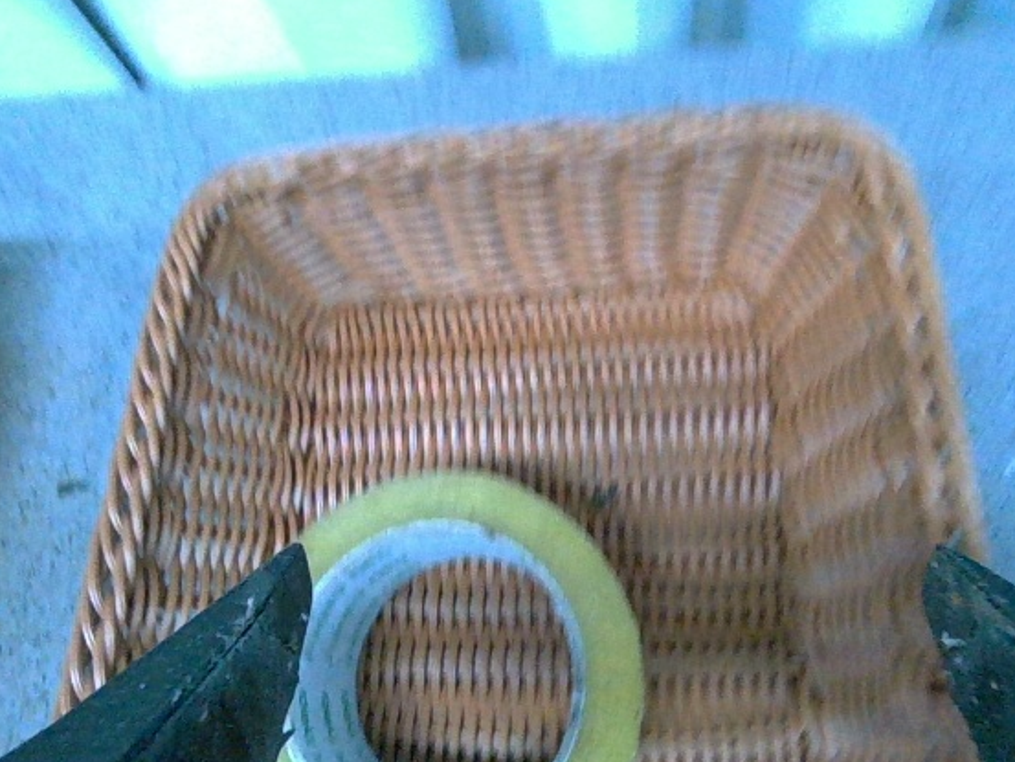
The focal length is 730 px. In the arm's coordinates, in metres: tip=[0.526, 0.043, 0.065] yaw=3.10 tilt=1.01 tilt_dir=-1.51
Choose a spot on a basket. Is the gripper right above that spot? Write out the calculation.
Basket: at (665, 322)
Where the gripper would land: (628, 660)
Gap right in the image ≈ 0.017 m
Gap up in the image ≈ 0.126 m
Image right, in the arm's axes = (cos(yaw), sin(yaw)) = (cos(3.10), sin(3.10)) = (-0.999, 0.042)
Image up, in the arm's axes = (-sin(yaw), cos(yaw)) = (-0.042, -0.999)
Move = gap right × image right + gap up × image up = 0.017 × (-0.999, 0.042) + 0.126 × (-0.042, -0.999) = (-0.022, -0.125) m
Target = tip + move = (0.526, 0.043) + (-0.022, -0.125) = (0.504, -0.082) m
Distance to move = √((-0.022)² + (-0.125)²) = 0.127 m
Lined up (within 0.02 m)? 0.127 ≥ 0.02, so no
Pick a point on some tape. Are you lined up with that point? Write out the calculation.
Tape: at (413, 524)
Where the gripper would land: (628, 660)
Gap right in the image ≈ -0.058 m
Gap up in the image ≈ 0.036 m
Image right, in the arm's axes = (cos(yaw), sin(yaw)) = (cos(3.10), sin(3.10)) = (-0.999, 0.042)
Image up, in the arm's axes = (-sin(yaw), cos(yaw)) = (-0.042, -0.999)
Move = gap right × image right + gap up × image up = -0.058 × (-0.999, 0.042) + 0.036 × (-0.042, -0.999) = (0.056, -0.038) m
Target = tip + move = (0.526, 0.043) + (0.056, -0.038) = (0.582, 0.005) m
Distance to move = √(0.056² + (-0.038)²) = 0.068 m
Lined up (within 0.02 m)? 0.068 ≥ 0.02, so no
